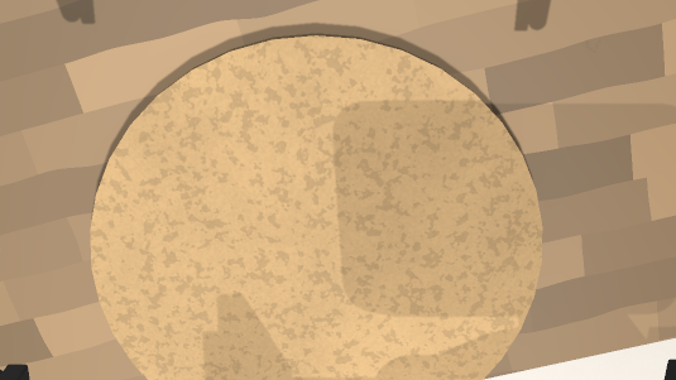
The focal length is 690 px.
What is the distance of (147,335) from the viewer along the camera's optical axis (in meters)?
0.16

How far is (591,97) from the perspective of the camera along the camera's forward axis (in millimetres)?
151

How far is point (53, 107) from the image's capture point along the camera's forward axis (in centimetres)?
14.7

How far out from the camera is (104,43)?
5.63 inches

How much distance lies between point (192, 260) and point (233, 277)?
10mm

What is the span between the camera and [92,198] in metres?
0.15

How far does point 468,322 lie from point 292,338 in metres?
0.04

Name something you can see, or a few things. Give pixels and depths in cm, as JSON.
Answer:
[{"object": "coaster", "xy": [316, 236], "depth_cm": 15.5}]

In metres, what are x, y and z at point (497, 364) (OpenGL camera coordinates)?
(0.039, -0.043, -0.169)

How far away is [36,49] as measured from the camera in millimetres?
143

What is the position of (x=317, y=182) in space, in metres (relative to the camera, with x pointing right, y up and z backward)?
(-0.004, 0.002, -0.151)

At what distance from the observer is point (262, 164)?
0.489 ft

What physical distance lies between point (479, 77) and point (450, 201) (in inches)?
1.09

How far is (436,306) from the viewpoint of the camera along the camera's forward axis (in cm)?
16.3

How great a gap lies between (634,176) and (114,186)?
0.383ft
